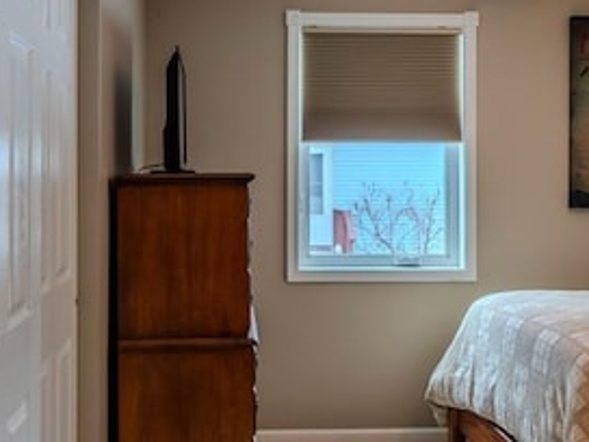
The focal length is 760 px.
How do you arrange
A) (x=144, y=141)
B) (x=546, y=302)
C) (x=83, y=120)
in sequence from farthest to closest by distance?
1. (x=144, y=141)
2. (x=546, y=302)
3. (x=83, y=120)

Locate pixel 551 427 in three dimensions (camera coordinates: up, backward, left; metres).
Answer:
(-0.66, -2.48, -0.82)

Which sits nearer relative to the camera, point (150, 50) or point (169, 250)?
point (169, 250)

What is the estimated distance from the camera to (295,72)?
4.18 meters

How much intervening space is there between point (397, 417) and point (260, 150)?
1.64 meters

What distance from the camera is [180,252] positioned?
282cm

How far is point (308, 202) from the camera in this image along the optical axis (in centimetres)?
425

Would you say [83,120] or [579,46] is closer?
[83,120]

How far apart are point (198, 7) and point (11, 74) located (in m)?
2.62

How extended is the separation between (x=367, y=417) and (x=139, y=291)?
1868 mm

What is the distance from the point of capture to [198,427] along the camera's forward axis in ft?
9.26

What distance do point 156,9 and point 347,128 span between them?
1221 mm

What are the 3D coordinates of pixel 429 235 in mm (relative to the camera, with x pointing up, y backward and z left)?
(-79, -4303, -752)

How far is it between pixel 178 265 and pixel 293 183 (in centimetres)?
147

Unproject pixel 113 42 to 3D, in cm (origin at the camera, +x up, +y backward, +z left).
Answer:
(71, -303, 72)

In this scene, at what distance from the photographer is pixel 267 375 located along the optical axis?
4.17 m

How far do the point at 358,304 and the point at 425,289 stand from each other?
38 centimetres

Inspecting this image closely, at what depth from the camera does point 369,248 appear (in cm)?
428

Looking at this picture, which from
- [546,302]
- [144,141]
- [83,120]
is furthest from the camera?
[144,141]

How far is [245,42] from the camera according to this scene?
4166 mm

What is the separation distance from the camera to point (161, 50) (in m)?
4.13

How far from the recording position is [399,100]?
13.9 feet

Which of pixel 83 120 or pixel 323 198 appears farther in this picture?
pixel 323 198
